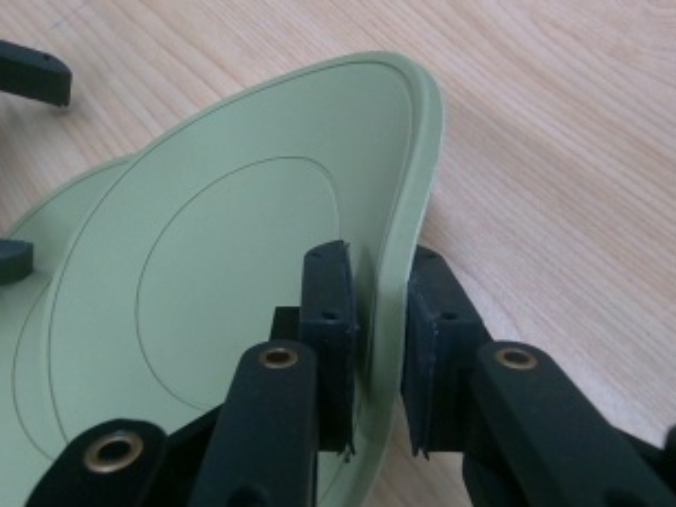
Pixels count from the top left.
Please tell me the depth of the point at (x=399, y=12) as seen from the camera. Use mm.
210 millimeters
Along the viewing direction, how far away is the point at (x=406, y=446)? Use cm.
14.2 centimeters
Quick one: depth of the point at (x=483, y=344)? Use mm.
73 millimeters
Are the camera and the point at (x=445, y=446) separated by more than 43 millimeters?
yes
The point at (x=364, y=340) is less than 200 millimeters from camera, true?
yes
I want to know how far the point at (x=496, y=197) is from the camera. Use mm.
166 millimeters
